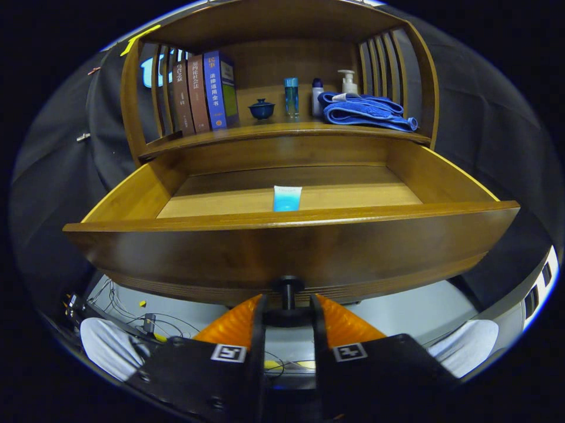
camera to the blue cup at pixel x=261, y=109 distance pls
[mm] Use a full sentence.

The distance from the camera to the blue cup at pixel x=261, y=109 is 428 mm.

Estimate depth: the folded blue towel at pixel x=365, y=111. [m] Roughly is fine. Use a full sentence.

The folded blue towel at pixel x=365, y=111 has a depth from the camera of 0.27 m.

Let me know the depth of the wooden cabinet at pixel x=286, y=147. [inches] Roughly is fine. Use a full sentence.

Seen from the camera, the wooden cabinet at pixel x=286, y=147 lies at a depth of 14 in.

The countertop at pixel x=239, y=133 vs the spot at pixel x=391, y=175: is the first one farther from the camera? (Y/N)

N.

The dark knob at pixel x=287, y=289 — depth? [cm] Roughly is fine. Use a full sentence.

The distance between the lens and the dark knob at pixel x=287, y=289 is 12 cm.

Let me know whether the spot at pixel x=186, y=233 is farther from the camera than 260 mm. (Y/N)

N.

